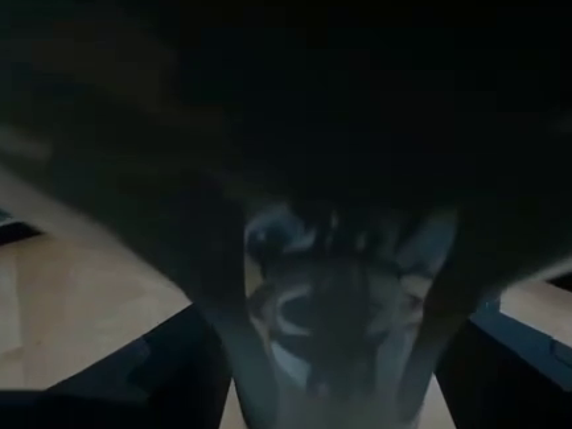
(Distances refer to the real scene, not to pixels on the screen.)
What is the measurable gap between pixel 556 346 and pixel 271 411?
49 millimetres

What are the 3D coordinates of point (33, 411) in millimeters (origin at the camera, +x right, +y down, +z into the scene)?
(-21, 16, 35)

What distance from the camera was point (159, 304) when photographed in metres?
0.311

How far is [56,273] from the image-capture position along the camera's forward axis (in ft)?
1.246

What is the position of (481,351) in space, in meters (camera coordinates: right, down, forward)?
(0.036, 0.025, 0.077)

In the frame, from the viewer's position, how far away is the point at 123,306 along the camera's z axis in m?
0.313

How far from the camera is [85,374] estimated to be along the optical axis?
62 millimetres

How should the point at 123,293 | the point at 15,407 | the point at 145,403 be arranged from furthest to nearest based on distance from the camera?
the point at 123,293, the point at 145,403, the point at 15,407

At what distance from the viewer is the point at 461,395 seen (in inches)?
3.34

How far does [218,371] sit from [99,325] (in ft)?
0.785

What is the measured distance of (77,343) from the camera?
0.275 meters

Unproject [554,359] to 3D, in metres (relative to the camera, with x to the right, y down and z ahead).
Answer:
(0.042, 0.023, 0.066)

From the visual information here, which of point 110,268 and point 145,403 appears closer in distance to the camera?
point 145,403

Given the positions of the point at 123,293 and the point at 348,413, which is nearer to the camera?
the point at 348,413

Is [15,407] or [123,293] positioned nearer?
[15,407]

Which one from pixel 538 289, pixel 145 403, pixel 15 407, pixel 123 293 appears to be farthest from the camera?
pixel 123 293

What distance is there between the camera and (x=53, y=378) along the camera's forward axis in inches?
9.72

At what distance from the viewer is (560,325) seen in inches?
9.38

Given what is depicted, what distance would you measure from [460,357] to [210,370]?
0.050 meters

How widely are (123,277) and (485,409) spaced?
0.329 metres

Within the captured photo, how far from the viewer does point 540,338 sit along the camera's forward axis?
0.242 ft
